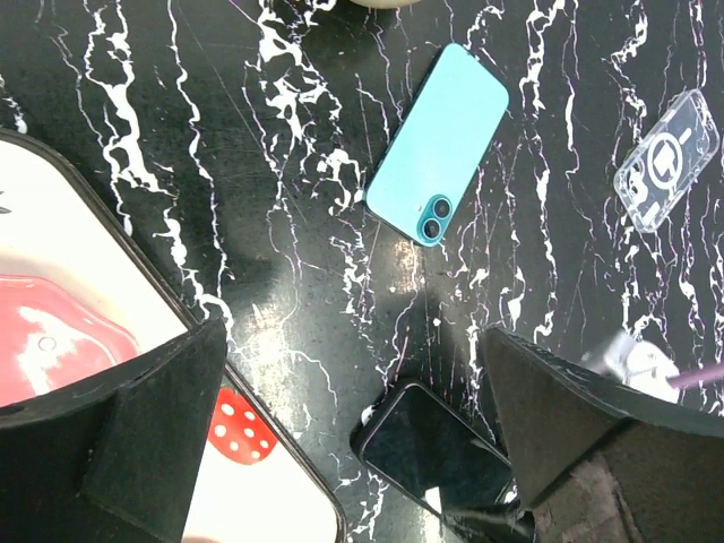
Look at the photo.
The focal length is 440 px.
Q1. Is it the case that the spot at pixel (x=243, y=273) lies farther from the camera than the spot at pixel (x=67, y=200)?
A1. Yes.

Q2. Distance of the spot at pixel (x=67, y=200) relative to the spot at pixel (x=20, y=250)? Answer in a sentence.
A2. I get 37 mm.

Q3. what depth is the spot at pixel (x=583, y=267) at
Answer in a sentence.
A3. I'd say 414 mm.

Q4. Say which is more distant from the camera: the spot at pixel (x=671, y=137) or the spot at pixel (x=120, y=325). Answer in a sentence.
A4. That's the spot at pixel (x=671, y=137).

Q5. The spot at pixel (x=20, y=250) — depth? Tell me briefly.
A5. Close to 234 mm.

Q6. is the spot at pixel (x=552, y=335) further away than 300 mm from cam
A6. Yes.

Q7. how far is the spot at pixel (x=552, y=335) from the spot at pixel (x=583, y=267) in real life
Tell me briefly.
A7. Just about 71 mm.

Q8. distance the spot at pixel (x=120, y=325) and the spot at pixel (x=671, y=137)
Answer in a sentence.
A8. They're about 525 mm apart.

